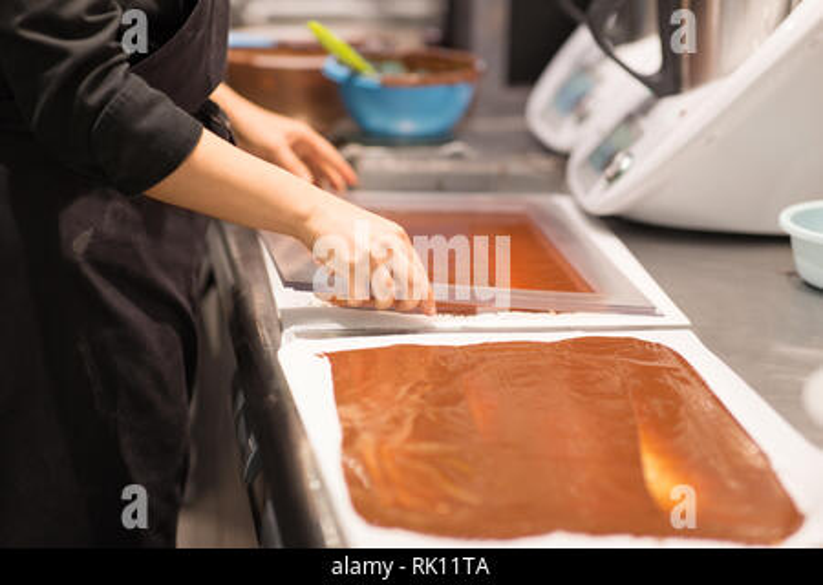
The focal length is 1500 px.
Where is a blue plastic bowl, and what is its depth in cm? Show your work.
Location: (406, 101)
Opposite edges: (342, 97), (470, 103)
Size in pixels = sqrt((470 - 342)**2 + (103 - 97)**2) = 128 px
Actual size ~ 17.5 cm
Distance from the camera = focal length * actual size / size in pixels = 1500 * 17.5 / 128 = 205.1 cm
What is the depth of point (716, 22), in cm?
162.2
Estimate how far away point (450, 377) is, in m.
1.382
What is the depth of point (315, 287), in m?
1.563
